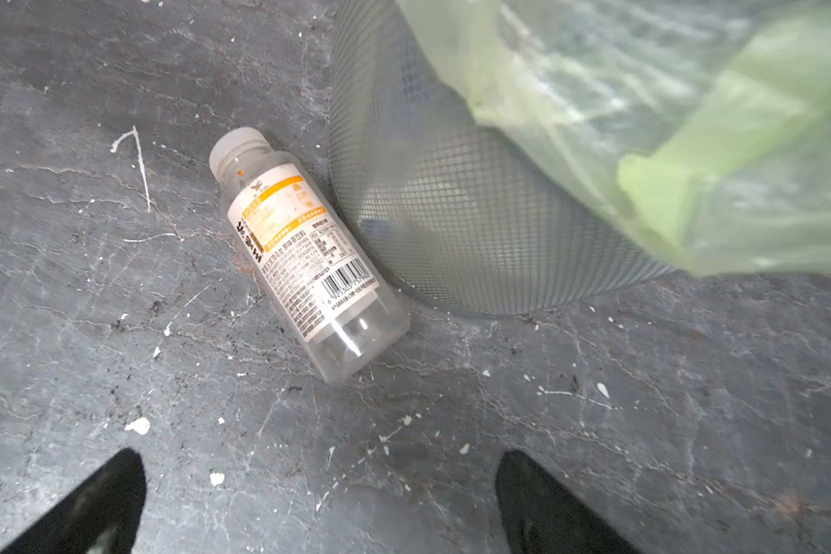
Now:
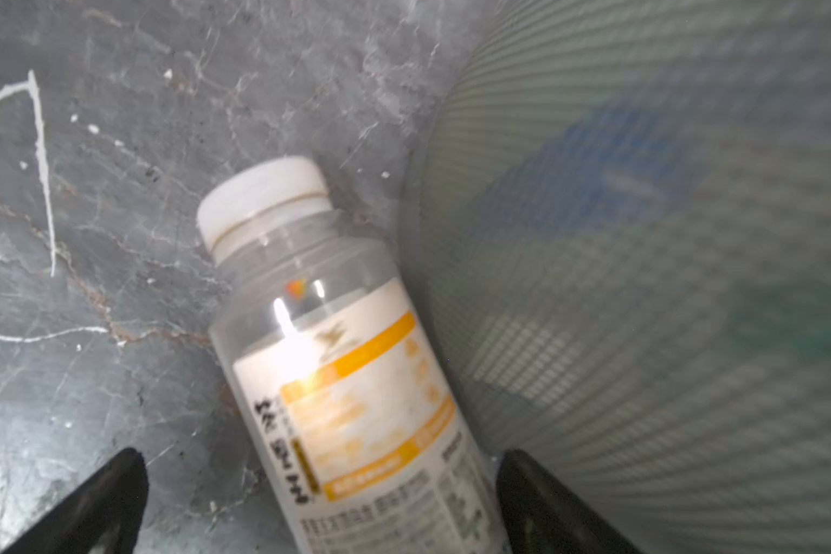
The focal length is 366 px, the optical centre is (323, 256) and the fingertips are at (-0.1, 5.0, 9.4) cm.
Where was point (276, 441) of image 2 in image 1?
[246, 238]
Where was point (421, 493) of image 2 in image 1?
[301, 239]
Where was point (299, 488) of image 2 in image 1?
[257, 254]
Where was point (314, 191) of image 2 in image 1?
[254, 139]
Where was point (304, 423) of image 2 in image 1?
[252, 224]
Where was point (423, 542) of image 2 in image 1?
[304, 257]
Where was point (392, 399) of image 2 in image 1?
[285, 205]
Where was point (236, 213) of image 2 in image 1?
[222, 152]
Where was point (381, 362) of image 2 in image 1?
[279, 192]
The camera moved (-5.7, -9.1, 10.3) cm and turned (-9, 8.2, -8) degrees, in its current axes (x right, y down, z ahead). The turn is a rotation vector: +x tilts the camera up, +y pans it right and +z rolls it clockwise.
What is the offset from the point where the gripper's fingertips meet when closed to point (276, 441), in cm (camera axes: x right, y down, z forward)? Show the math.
Match in image 1: (246, 238)
Lens distortion: small
Without the rotation = (246, 238) rotated by (9, -8.2, 8) degrees = (194, 162)
Parallax in y = 162 - 441 = -279 px
Pixels from centre = 162 - 256 = -94 px
Depth = (focal length · move down - pixels from centre · move ahead) / parallax = (366 · (-9.1) - (-94) · 10.3) / (-279) = (-3330.6 - (-968.2)) / (-279) = -2362.4 / (-279) = 8.5 cm
Right of the camera ≈ -1.1 cm
Down from the camera ≈ 4.0 cm
From the fingertips = (right, down, depth) - fingertips = (-1.1, 4.0, 8.5) - (-0.1, 5.0, 9.4) = (-1.0, -1.0, -0.9) cm
Is that point where the fingertips would close? maybe
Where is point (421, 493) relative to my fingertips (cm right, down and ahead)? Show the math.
Match in image 1: (301, 239)
Lens distortion: small
Without the rotation = (301, 239) rotated by (9, -8.2, 8) degrees = (253, 173)
Parallax in y = 173 - 493 = -320 px
Pixels from centre = 173 - 256 = -83 px
Depth = (focal length · move down - pixels from centre · move ahead) / parallax = (366 · (-9.1) - (-83) · 10.3) / (-320) = (-3330.6 - (-854.9)) / (-320) = -2475.7 / (-320) = 7.7 cm
Right of the camera ≈ 2.1 cm
Down from the camera ≈ 4.7 cm
From the fingertips = (right, down, depth) - fingertips = (2.1, 4.7, 7.7) - (-0.1, 5.0, 9.4) = (2.2, -0.3, -1.7) cm
Is that point where the fingertips would close? maybe
